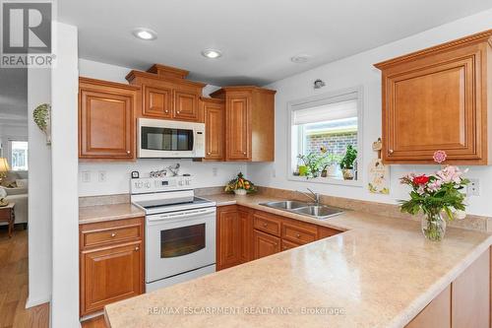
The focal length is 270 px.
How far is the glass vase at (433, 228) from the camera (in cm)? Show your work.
Opposite edges: (433, 213), (433, 241)
Actual size ≈ 16.7 cm
Size in pixels = 241 - 213 = 28 px
Depth = focal length * actual size / size in pixels = 270 * 16.7 / 28 = 161.0 cm
